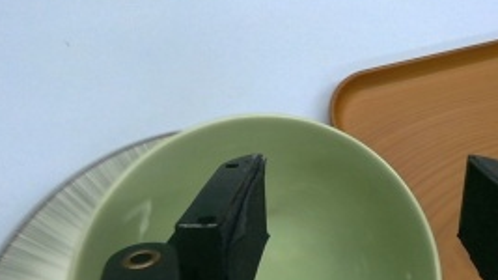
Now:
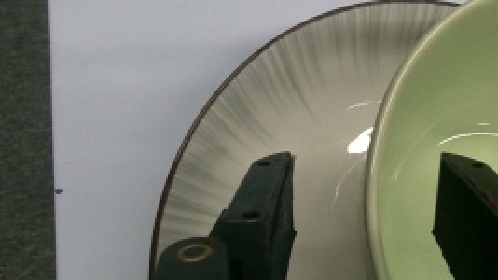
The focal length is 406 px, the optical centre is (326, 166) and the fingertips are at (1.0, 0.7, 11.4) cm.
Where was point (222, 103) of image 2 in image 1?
[23, 238]
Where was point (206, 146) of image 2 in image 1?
[10, 274]
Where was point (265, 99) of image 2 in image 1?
[69, 226]
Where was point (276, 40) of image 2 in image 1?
[70, 182]
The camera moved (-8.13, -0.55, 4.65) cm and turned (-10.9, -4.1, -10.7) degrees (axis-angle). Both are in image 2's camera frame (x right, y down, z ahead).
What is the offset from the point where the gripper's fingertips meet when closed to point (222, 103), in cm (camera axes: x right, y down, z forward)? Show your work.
Same point in image 1: (23, 238)
Lens distortion: small
Corrected for the turn = (23, 238) rotated by (10.9, 4.1, 10.7) degrees = (66, 107)
Disparity in x = 66 - 222 = -156 px
Pixels from centre = 66 - 326 = -260 px
Depth = (focal length * move right - pixels from centre * move ahead) / disparity = (406 * (-8.13) - (-260) * 4.65) / (-156) = (-3300.78 - (-1209)) / (-156) = -2091.78 / (-156) = 13.4 cm
Right of the camera = (x - centre x) * depth / focal length = (222 - 326) * 13.4 / 406 = -3.4 cm
Down from the camera = (y - centre y) * depth / focal length = (103 - 166) * 13.4 / 406 = -2.1 cm
From the fingertips = (right, down, depth) - fingertips = (-3.4, -2.1, 13.4) - (1.0, 0.7, 11.4) = (-4.4, -2.8, 2.0) cm
Between the fingers? no
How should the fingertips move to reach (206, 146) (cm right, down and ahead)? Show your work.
Same point in image 1: (10, 274)
Lens distortion: small
Corrected for the turn = (10, 274) rotated by (10.9, 4.1, 10.7) degrees = (53, 138)
Disparity in x = 53 - 206 = -153 px
Pixels from centre = 53 - 326 = -273 px
Depth = (focal length * move right - pixels from centre * move ahead) / disparity = (406 * (-8.13) - (-273) * 4.65) / (-153) = (-3300.78 - (-1269.45)) / (-153) = -2031.33 / (-153) = 13.3 cm
Right of the camera = (x - centre x) * depth / focal length = (206 - 326) * 13.3 / 406 = -3.9 cm
Down from the camera = (y - centre y) * depth / focal length = (146 - 166) * 13.3 / 406 = -0.7 cm
From the fingertips = (right, down, depth) - fingertips = (-3.9, -0.7, 13.3) - (1.0, 0.7, 11.4) = (-4.9, -1.4, 1.9) cm
Between the fingers? no
